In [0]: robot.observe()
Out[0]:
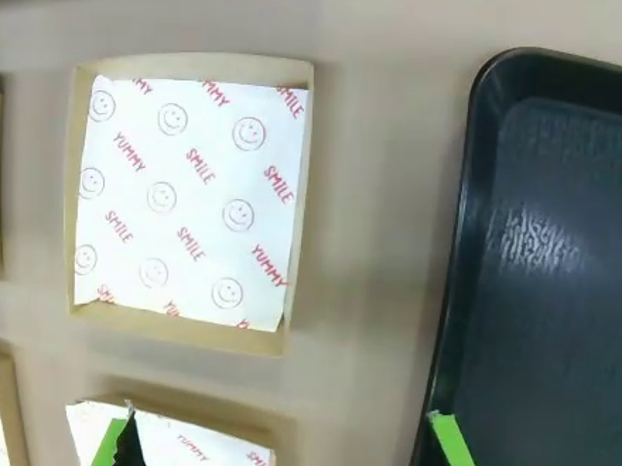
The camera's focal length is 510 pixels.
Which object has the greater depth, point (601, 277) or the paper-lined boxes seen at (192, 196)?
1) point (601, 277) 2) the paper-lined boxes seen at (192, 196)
2
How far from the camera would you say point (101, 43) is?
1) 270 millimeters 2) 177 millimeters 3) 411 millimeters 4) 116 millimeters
1
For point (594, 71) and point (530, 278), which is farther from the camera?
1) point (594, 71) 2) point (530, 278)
2
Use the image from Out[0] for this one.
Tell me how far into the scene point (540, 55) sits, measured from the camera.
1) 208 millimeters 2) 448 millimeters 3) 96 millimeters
1
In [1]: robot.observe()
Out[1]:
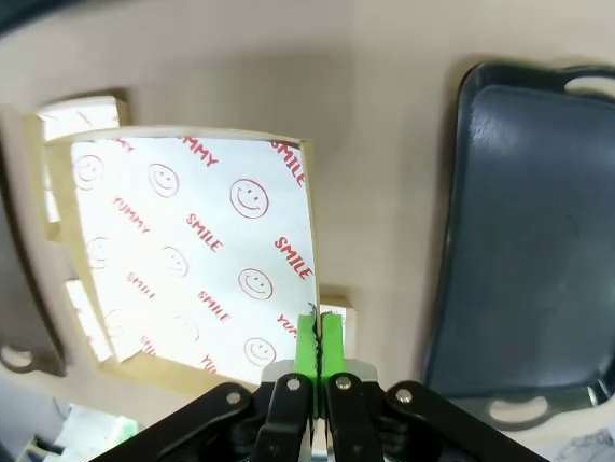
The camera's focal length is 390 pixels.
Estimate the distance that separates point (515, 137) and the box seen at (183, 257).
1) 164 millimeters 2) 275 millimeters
2
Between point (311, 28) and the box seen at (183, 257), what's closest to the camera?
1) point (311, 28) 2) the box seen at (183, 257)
2
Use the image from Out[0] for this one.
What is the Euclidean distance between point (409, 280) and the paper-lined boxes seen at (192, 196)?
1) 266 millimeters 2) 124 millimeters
2
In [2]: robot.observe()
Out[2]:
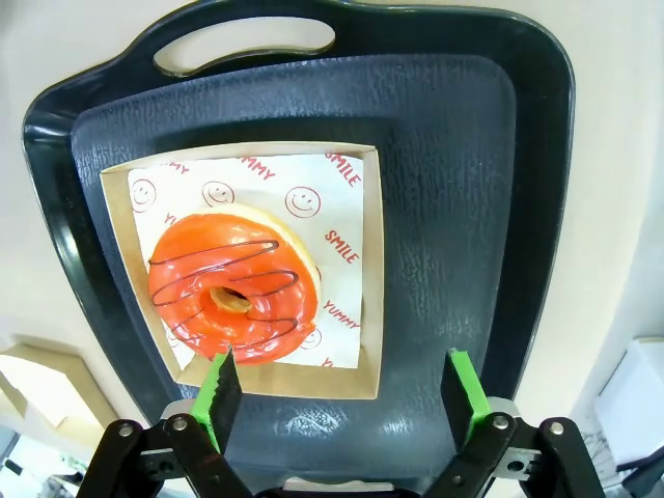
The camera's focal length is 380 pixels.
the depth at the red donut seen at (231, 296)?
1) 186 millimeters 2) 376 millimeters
1
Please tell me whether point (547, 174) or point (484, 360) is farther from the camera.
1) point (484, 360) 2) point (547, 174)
1
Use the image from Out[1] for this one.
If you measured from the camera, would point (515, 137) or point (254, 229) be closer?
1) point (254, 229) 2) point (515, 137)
1
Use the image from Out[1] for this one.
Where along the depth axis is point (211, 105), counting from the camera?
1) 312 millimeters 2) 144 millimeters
1
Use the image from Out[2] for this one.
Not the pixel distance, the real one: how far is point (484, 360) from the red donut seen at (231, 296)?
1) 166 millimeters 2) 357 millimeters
1
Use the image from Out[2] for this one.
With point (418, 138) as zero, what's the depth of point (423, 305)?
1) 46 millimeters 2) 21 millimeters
1
